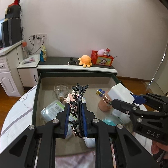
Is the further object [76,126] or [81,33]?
[81,33]

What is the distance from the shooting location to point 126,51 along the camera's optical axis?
1.394 meters

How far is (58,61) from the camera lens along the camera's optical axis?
1054 millimetres

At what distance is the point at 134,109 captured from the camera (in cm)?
9.9

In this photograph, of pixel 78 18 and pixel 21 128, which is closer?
pixel 21 128

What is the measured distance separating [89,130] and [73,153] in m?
0.128

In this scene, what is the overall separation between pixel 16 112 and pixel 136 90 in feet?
6.950

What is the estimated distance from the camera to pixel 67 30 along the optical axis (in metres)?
0.953

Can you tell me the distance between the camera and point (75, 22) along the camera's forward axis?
89.6cm

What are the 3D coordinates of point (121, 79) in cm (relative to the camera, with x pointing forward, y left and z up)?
(185.0, -95.0, 11.3)

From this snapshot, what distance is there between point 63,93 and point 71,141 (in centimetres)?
13.7

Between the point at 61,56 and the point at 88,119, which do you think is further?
the point at 61,56

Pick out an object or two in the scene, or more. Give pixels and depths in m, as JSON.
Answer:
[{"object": "black hair clip", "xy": [78, 110], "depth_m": 0.115}]

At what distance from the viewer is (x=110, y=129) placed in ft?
0.234

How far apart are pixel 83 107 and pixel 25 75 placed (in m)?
1.093

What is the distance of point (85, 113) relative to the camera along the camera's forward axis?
0.093 metres

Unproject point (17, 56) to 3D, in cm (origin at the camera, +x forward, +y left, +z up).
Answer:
(72.7, 85.6, 37.7)

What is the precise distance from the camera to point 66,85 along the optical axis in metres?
0.278
